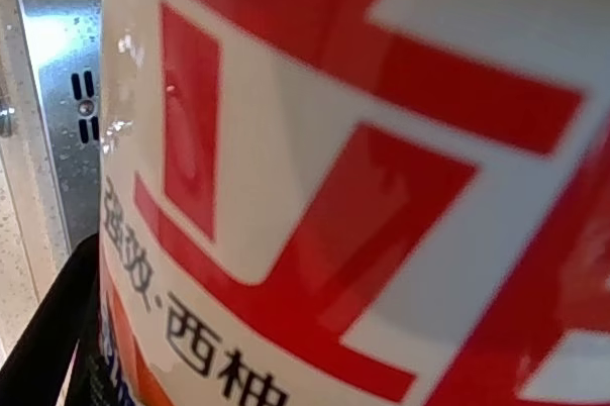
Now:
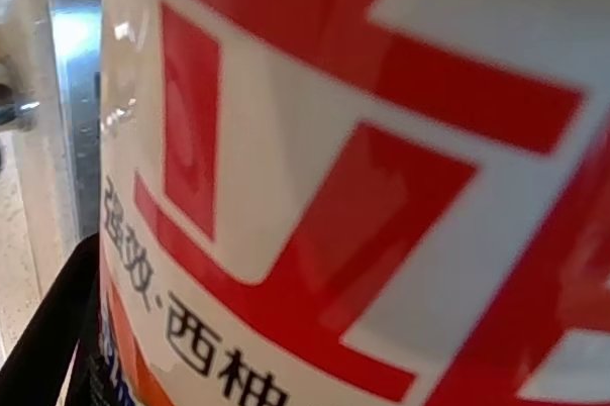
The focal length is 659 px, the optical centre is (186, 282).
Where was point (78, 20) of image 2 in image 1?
[51, 23]
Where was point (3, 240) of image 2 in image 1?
out of view
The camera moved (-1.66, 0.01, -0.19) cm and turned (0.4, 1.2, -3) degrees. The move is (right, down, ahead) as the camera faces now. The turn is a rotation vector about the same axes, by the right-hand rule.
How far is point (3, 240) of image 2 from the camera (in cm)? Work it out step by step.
Same point in image 1: out of view, so can't triangulate
Depth by eye ≈ 57.6 cm
